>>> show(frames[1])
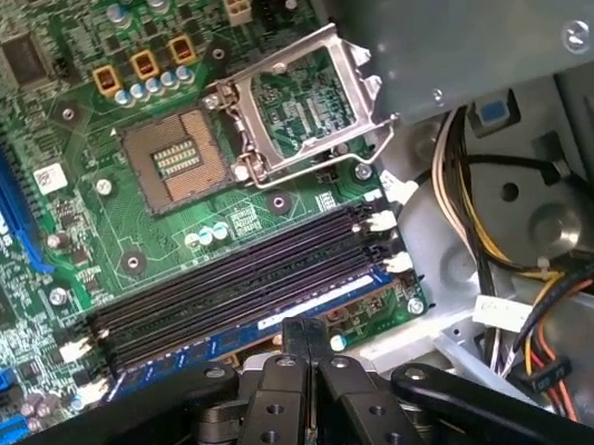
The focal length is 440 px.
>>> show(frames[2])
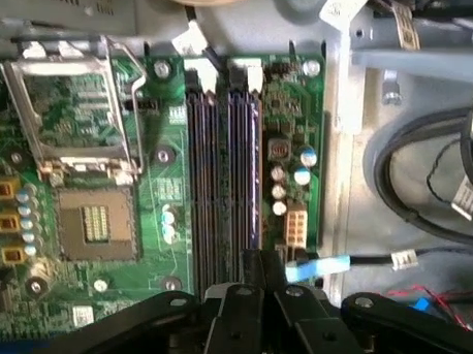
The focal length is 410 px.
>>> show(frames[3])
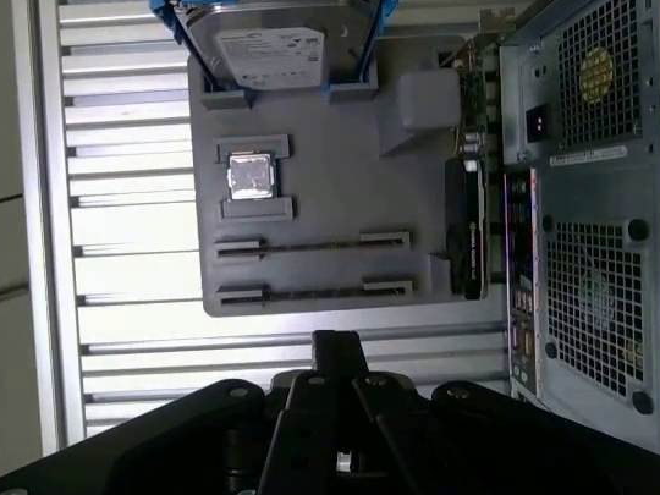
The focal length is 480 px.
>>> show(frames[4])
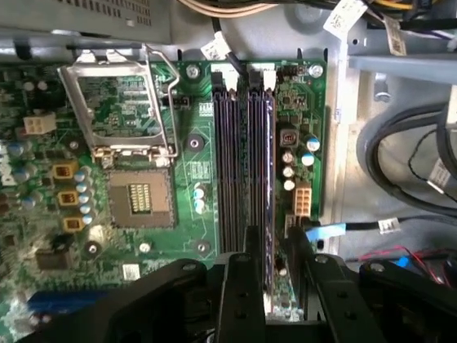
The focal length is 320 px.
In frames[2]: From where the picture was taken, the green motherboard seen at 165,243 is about 220mm away.
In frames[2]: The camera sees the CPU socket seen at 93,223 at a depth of 216mm.
